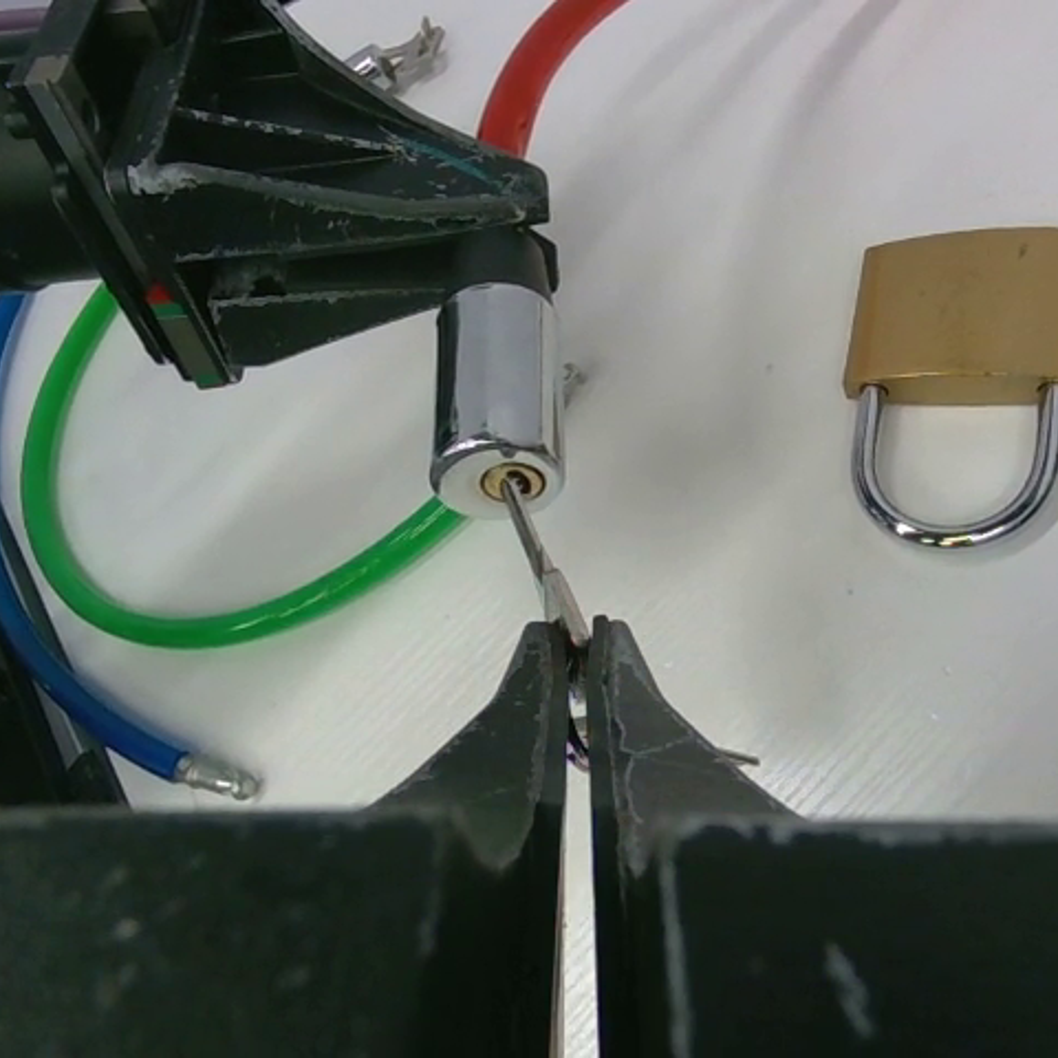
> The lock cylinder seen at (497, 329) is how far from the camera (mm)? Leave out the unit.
179
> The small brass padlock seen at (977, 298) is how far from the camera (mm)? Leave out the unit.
271
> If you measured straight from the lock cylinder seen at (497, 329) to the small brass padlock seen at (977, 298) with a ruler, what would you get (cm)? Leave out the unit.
16.0
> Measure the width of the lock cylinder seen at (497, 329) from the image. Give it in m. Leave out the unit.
0.023
